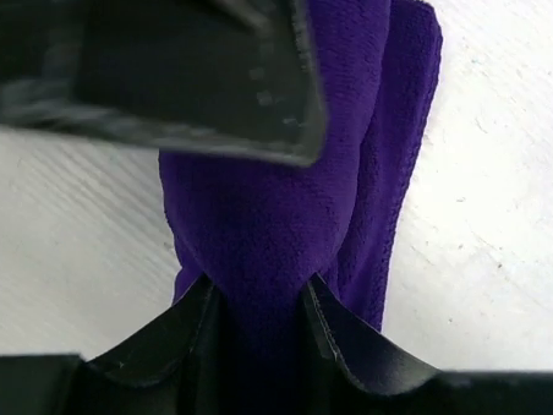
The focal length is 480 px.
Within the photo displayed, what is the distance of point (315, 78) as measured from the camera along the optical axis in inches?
4.04

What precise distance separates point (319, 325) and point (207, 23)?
60 millimetres

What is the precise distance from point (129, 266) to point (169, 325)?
0.102m

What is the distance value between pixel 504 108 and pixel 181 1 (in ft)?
0.521

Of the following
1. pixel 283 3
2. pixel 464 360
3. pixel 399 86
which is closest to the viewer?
pixel 283 3

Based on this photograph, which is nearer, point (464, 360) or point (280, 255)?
point (280, 255)

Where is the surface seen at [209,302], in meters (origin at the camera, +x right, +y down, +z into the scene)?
(-0.015, 0.022, 0.109)

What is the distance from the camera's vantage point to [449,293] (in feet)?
0.648

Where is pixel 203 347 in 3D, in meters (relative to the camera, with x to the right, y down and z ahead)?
(-0.013, 0.026, 0.088)

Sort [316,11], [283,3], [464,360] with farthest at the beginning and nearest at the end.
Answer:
[464,360] > [316,11] > [283,3]

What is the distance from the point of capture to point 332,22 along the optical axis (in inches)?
4.34

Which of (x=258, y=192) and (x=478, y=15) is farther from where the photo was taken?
(x=478, y=15)

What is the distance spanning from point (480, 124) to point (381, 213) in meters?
0.055

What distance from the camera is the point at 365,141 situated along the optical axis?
0.171 metres

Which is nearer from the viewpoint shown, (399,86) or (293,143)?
(293,143)

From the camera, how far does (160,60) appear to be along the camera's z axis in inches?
2.65

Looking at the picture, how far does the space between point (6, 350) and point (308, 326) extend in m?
0.151

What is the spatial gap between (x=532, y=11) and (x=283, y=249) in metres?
0.147

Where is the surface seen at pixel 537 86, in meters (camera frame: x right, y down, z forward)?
(0.102, -0.047, 0.189)

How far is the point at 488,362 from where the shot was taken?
202mm

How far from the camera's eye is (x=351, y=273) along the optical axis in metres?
0.173

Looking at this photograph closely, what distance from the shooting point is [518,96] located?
0.620 feet

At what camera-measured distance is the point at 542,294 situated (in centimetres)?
19.9
